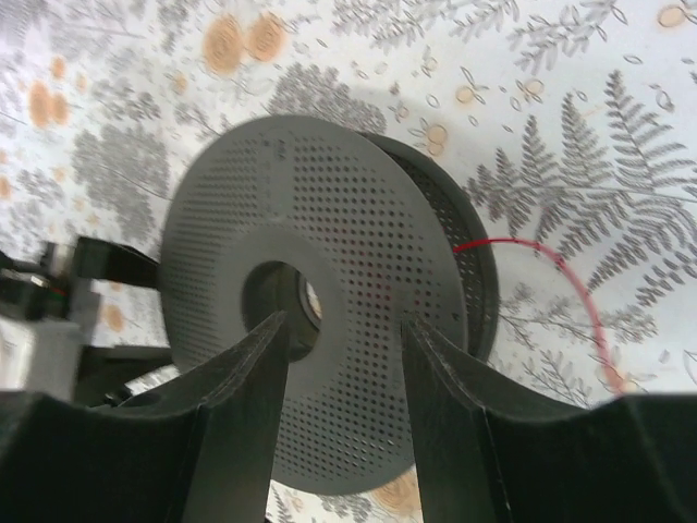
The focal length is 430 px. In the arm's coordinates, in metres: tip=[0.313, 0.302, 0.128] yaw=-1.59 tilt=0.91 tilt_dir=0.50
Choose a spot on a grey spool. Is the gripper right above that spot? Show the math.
Grey spool: at (291, 196)
Going straight down, the gripper lands at: (400, 300)
Gap right in the image ≈ -0.058 m
Gap up in the image ≈ 0.046 m
Image right, in the arm's axes = (cos(yaw), sin(yaw)) = (cos(-1.59), sin(-1.59)) = (-0.019, -1.000)
Image up, in the arm's axes = (-sin(yaw), cos(yaw)) = (1.000, -0.019)
Move = gap right × image right + gap up × image up = -0.058 × (-0.019, -1.000) + 0.046 × (1.000, -0.019) = (0.047, 0.057) m
Goal = tip + move = (0.313, 0.302) + (0.047, 0.057) = (0.360, 0.359) m
Length of the move = √(0.047² + 0.057²) = 0.074 m
Lined up (within 0.02 m)? 0.074 ≥ 0.02, so no
